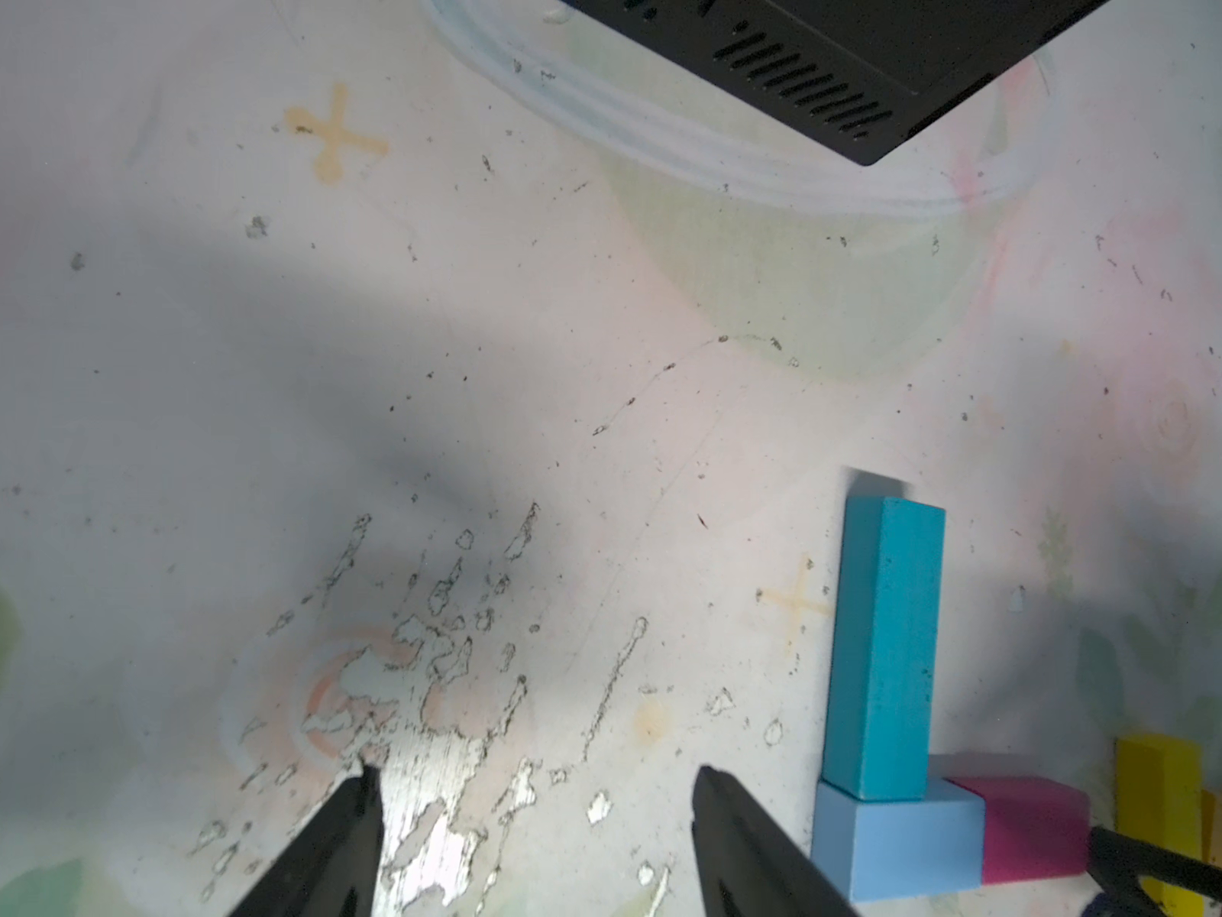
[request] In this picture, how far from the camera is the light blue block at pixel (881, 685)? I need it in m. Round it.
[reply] 0.16 m, roughly.
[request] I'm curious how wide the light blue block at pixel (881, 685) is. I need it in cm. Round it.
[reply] It's about 3 cm across.
